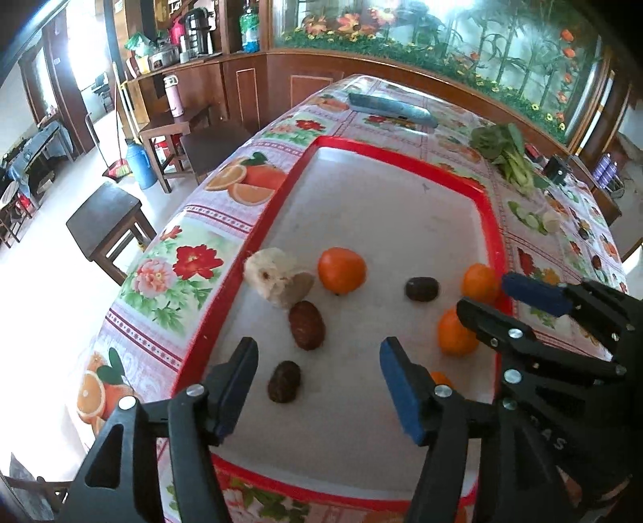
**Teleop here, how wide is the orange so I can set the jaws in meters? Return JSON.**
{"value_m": 0.034}

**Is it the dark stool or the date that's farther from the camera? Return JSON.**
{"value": "dark stool"}

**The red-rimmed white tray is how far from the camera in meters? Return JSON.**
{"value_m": 0.176}

